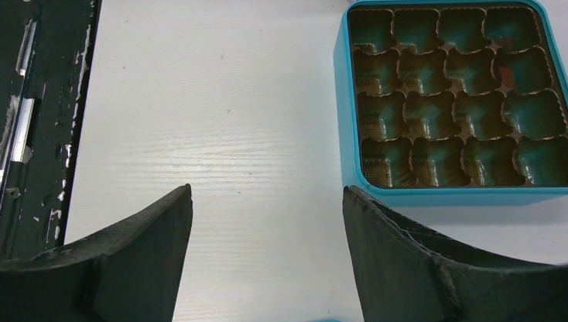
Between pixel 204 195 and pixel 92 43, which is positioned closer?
pixel 204 195

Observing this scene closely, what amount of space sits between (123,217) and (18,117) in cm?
15.9

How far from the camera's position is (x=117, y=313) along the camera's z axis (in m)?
0.075

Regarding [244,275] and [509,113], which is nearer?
[244,275]

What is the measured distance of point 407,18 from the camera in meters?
0.319

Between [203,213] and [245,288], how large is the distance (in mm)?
76

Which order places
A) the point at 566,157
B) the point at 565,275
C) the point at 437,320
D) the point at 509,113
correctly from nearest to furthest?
1. the point at 565,275
2. the point at 437,320
3. the point at 566,157
4. the point at 509,113

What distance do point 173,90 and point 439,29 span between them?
272 mm

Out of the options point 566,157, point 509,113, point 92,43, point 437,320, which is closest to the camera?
point 437,320

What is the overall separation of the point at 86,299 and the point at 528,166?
35.6cm

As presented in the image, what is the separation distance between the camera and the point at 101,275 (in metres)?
0.068

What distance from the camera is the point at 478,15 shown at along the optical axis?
1.038 ft

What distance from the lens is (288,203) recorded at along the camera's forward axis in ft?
1.017

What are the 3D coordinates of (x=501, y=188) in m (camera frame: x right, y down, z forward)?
(0.165, 0.021, 0.260)

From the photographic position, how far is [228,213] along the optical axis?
0.306 m

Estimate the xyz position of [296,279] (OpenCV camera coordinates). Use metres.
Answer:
(0.011, 0.102, 0.290)

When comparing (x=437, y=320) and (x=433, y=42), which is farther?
(x=433, y=42)

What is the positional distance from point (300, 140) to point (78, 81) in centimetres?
24.4

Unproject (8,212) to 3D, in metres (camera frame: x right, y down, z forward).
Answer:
(-0.257, 0.048, 0.300)

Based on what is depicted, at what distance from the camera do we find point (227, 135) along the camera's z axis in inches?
12.96

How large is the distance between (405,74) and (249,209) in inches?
7.92

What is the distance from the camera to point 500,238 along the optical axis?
305mm

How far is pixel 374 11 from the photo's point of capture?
31.2 centimetres
